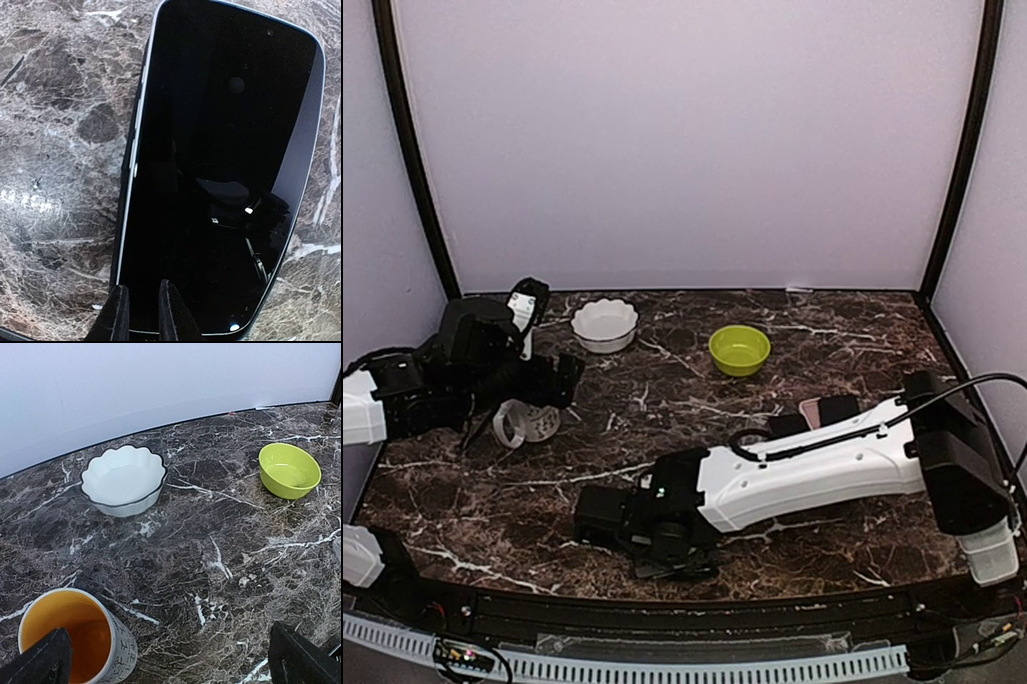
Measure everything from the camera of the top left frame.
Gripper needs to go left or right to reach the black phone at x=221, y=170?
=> Hmm, right.
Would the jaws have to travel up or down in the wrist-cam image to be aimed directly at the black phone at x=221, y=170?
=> Go up to aim at the black phone at x=221, y=170.
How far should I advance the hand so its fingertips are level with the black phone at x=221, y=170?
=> 0.7 inches or so.
